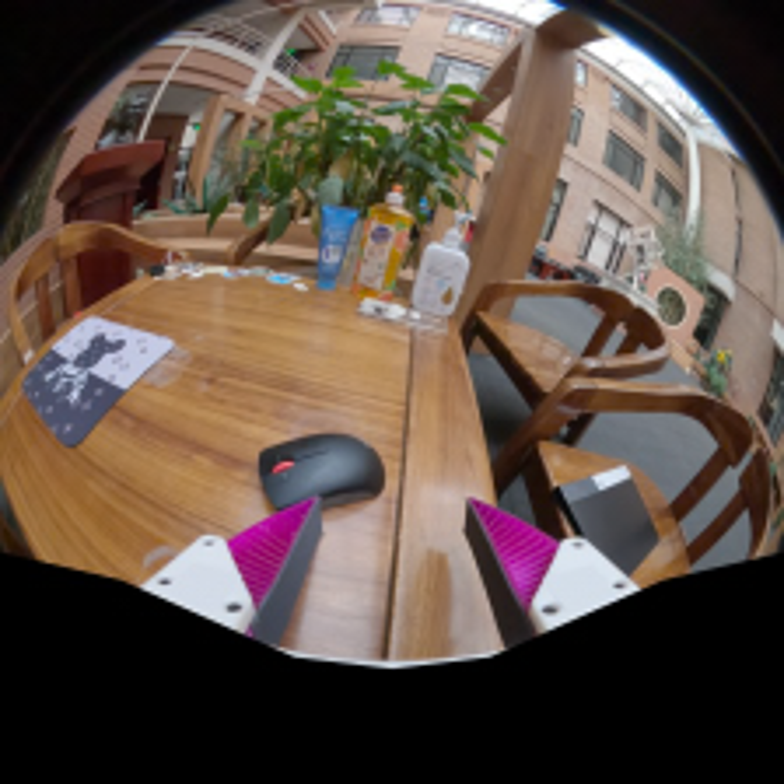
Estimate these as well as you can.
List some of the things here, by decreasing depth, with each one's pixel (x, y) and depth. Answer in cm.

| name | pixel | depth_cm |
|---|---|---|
| wooden chair | [537, 365] | 92.2 |
| wooden chair | [239, 250] | 82.1 |
| white pump bottle | [442, 271] | 50.5 |
| blue tube | [337, 222] | 48.4 |
| yellow liquid bottle | [386, 232] | 47.4 |
| black box | [607, 512] | 43.8 |
| black computer mouse | [337, 470] | 20.5 |

